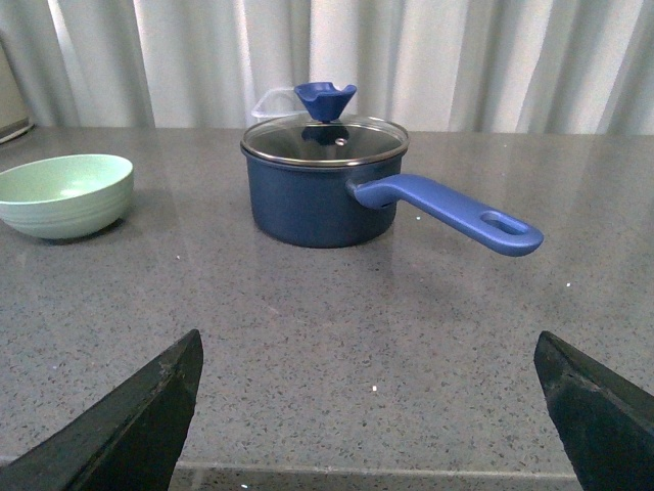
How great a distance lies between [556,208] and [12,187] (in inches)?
23.92

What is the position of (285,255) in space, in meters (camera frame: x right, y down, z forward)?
(-0.040, 0.004, 0.389)

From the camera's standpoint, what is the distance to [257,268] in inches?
14.49

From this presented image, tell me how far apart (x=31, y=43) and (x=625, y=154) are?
3.463ft

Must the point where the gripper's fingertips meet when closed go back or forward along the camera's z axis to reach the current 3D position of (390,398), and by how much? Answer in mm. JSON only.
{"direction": "forward", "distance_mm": 146}

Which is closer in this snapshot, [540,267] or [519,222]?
[519,222]

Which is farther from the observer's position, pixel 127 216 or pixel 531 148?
pixel 531 148

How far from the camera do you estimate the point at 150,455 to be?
0.249 ft

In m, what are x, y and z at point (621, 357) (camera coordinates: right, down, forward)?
(0.201, 0.073, 0.276)

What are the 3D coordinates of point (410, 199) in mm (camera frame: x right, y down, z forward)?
(58, -35, 285)

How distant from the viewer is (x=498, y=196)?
0.511 meters

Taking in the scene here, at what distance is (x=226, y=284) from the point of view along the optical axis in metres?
0.346

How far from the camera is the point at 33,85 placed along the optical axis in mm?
774

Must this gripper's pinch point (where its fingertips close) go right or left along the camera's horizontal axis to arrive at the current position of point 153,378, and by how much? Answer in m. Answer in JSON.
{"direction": "left", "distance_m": 0.042}

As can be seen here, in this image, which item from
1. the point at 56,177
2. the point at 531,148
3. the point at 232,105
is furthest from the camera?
the point at 232,105

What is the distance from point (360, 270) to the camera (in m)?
0.366

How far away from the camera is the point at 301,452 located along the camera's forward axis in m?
0.216

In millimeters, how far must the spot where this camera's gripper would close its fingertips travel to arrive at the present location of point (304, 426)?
152

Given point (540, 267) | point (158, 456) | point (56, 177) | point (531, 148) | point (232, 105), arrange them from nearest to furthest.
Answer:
point (158, 456) < point (540, 267) < point (56, 177) < point (531, 148) < point (232, 105)

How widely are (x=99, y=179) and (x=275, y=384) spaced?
0.355 m

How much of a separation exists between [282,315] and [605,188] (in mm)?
480

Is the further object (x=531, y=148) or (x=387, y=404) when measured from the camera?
(x=531, y=148)

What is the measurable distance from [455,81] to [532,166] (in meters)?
0.228

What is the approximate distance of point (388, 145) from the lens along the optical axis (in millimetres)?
387

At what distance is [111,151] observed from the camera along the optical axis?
0.672m

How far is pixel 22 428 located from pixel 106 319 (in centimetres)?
9.2

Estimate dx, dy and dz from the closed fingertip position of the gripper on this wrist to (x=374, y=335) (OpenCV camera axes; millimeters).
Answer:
(26, 38, 193)
